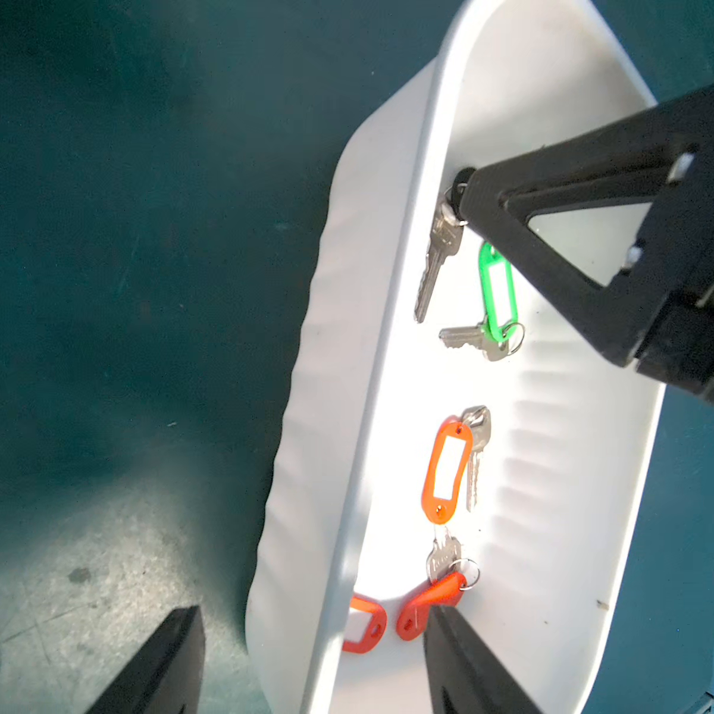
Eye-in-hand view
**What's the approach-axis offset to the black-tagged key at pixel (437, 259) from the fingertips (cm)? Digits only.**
10.9

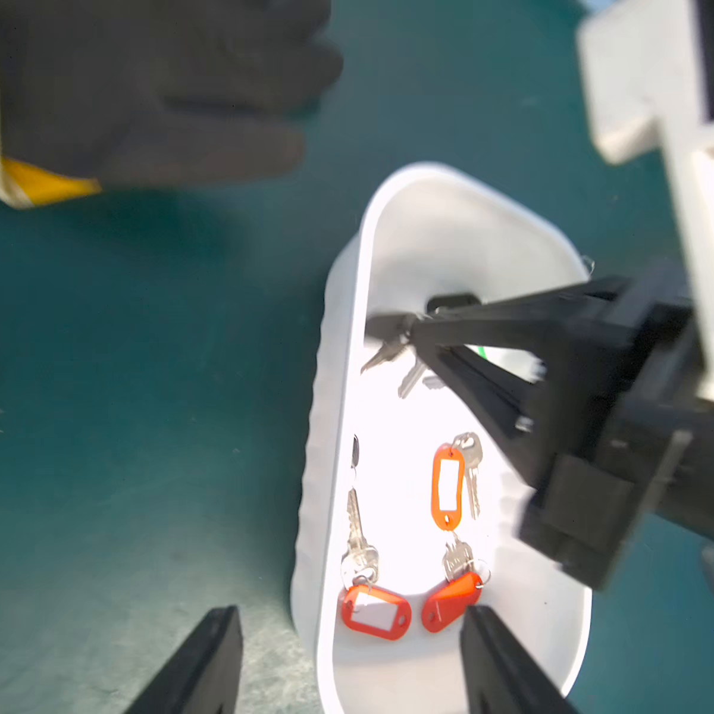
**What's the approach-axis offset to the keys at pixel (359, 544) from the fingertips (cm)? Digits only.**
9.5

